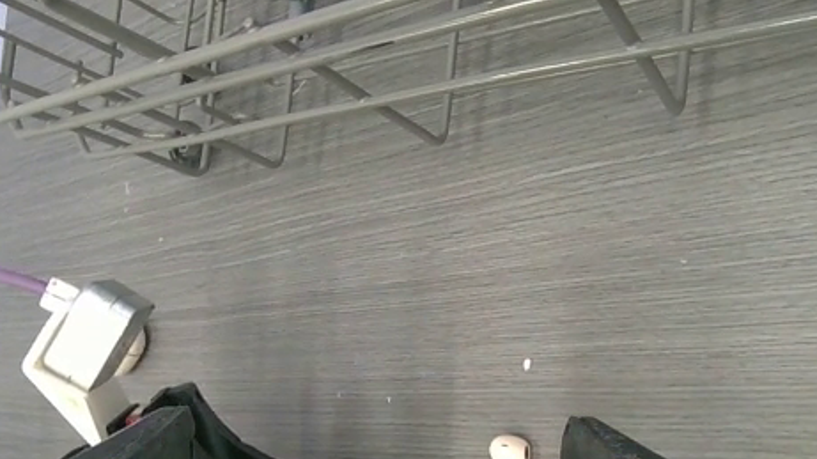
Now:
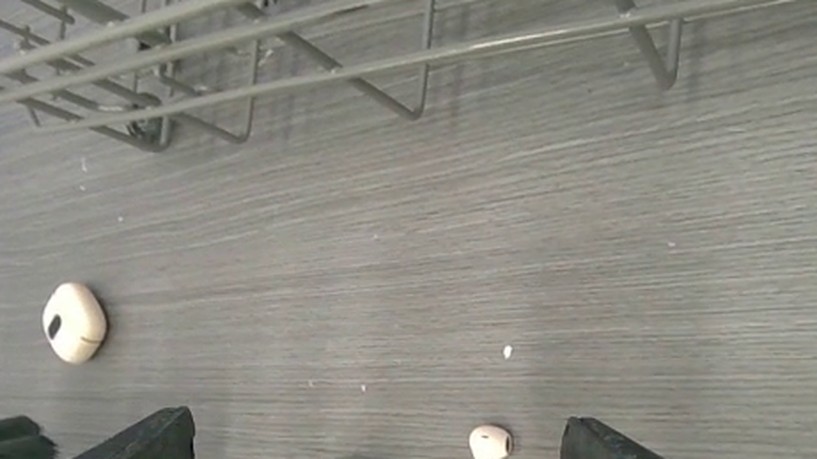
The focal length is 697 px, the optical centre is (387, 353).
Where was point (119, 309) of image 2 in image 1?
[159, 324]
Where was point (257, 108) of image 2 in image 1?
[292, 135]
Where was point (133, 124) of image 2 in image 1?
[175, 150]
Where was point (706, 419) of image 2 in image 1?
[717, 428]
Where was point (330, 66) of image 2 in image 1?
[360, 95]
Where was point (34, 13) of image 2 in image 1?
[84, 47]
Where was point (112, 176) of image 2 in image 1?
[154, 199]
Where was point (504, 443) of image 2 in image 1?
[523, 452]
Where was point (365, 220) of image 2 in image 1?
[393, 240]
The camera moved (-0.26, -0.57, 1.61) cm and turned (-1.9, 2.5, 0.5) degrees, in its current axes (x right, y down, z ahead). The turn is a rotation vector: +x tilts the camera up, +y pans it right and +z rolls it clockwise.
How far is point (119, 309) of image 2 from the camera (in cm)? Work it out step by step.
Same point in image 1: (159, 324)
Lens distortion: small
Corrected for the turn = (159, 324) rotated by (1.9, -2.5, -0.5) degrees = (124, 302)
Shift in y = 302 - 309 = -7 px, too small to triangulate
Depth by eye: about 47.1 cm
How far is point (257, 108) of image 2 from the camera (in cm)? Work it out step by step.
Same point in image 1: (292, 135)
Lens distortion: small
Corrected for the turn = (292, 135) rotated by (1.9, -2.5, -0.5) degrees = (258, 109)
Shift in x = 258 - 257 = 1 px, too small to triangulate
Depth by eye: about 41.5 cm
